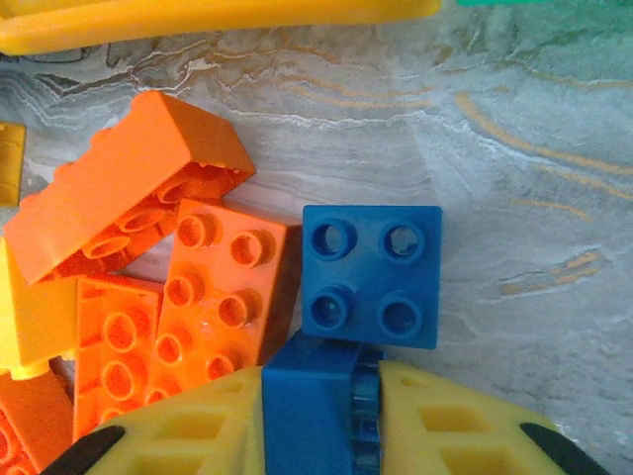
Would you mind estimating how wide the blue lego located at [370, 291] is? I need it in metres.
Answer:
0.031 m
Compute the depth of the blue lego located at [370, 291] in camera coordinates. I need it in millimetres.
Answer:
86 mm
